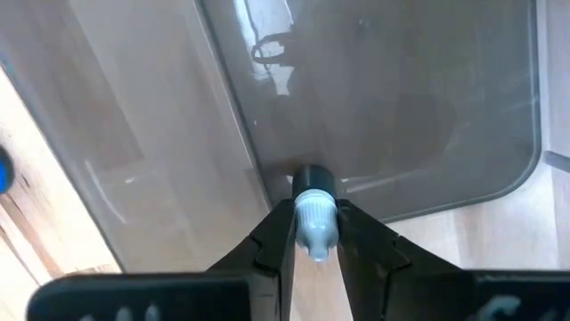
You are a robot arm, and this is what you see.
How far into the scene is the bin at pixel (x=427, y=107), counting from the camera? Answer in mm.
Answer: 116
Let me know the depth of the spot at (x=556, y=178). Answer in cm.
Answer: 12.2
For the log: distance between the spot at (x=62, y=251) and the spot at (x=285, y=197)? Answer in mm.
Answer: 127
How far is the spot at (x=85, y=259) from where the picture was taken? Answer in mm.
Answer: 156
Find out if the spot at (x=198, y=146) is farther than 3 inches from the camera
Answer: yes
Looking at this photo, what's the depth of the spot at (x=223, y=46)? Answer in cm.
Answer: 11.3
